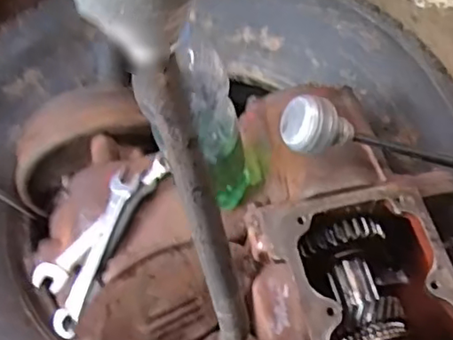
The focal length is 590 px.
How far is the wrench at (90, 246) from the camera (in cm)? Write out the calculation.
Opposite edges: (136, 175), (58, 336)
Physical span across the line of sight ≈ 16.4 cm
Apparent span = √((136 − 58)² + (336 − 175)²) = 179 px
Depth = focal length × physical span / apparent span = 590 × 16.4 / 179 = 54.1 cm
